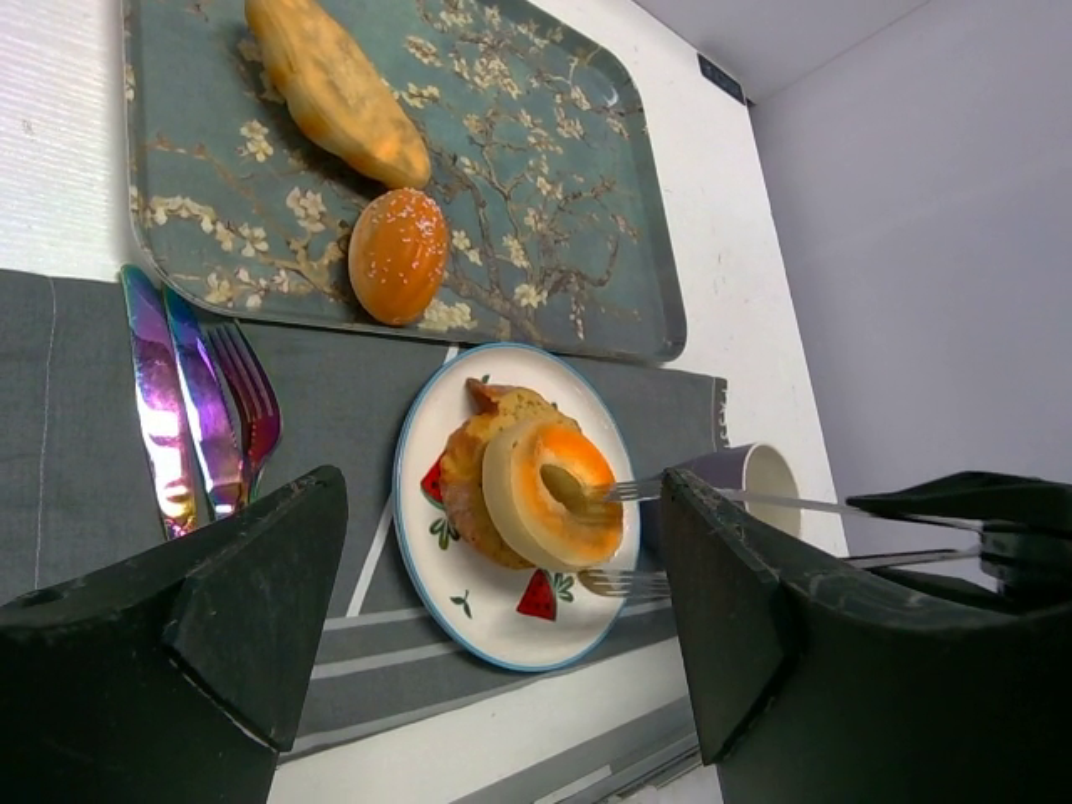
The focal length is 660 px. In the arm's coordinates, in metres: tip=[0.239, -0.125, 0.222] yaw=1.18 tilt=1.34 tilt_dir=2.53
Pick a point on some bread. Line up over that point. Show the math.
Bread: at (505, 406)
Spot straight below the gripper: (192, 566)
Error right in the image ≈ 0.150 m
Error up in the image ≈ 0.107 m
Image right, in the arm's axes = (cos(yaw), sin(yaw)) = (cos(1.18), sin(1.18)) = (0.381, 0.925)
Image up, in the arm's axes = (-sin(yaw), cos(yaw)) = (-0.925, 0.381)
Move = error right × image right + error up × image up = 0.150 × (0.381, 0.925) + 0.107 × (-0.925, 0.381) = (-0.042, 0.180) m
Goal = tip + move = (0.239, -0.125) + (-0.042, 0.180) = (0.197, 0.055) m
Distance to move = √((-0.042)² + 0.180²) = 0.185 m
Lined up before the move (within 0.02 m)? 0.185 ≥ 0.02, so no
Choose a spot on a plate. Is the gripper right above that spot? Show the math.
Plate: at (530, 620)
Spot straight below the gripper: (192, 566)
Error right in the image ≈ 0.200 m
Error up in the image ≈ -0.014 m
Image right, in the arm's axes = (cos(yaw), sin(yaw)) = (cos(1.18), sin(1.18)) = (0.381, 0.925)
Image up, in the arm's axes = (-sin(yaw), cos(yaw)) = (-0.925, 0.381)
Move = error right × image right + error up × image up = 0.200 × (0.381, 0.925) + (-0.014) × (-0.925, 0.381) = (0.089, 0.180) m
Goal = tip + move = (0.239, -0.125) + (0.089, 0.180) = (0.328, 0.055) m
Distance to move = √(0.089² + 0.180²) = 0.201 m
Lined up (within 0.02 m)? 0.201 ≥ 0.02, so no
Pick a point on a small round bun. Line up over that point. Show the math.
Small round bun: at (399, 233)
Spot straight below the gripper: (192, 566)
Error right in the image ≈ 0.060 m
Error up in the image ≈ 0.180 m
Image right, in the arm's axes = (cos(yaw), sin(yaw)) = (cos(1.18), sin(1.18)) = (0.381, 0.925)
Image up, in the arm's axes = (-sin(yaw), cos(yaw)) = (-0.925, 0.381)
Move = error right × image right + error up × image up = 0.060 × (0.381, 0.925) + 0.180 × (-0.925, 0.381) = (-0.144, 0.124) m
Goal = tip + move = (0.239, -0.125) + (-0.144, 0.124) = (0.095, -0.001) m
Distance to move = √((-0.144)² + 0.124²) = 0.190 m
Lined up before the move (within 0.02 m)? 0.190 ≥ 0.02, so no
